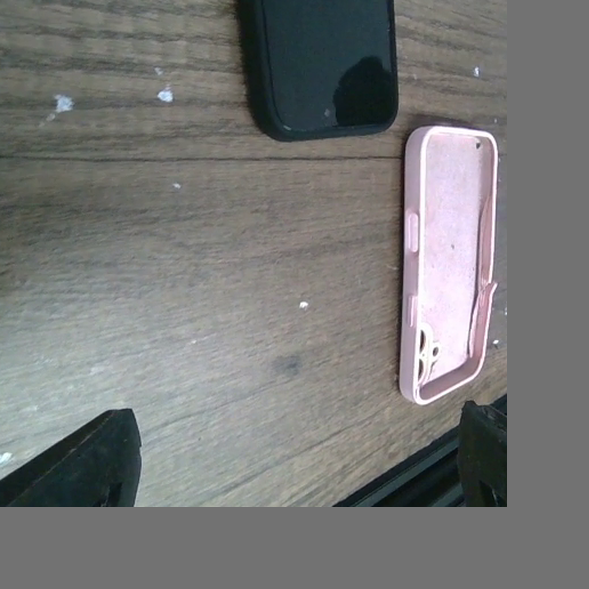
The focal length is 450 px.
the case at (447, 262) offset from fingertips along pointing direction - 6.6in
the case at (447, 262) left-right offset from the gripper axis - 3.5in right
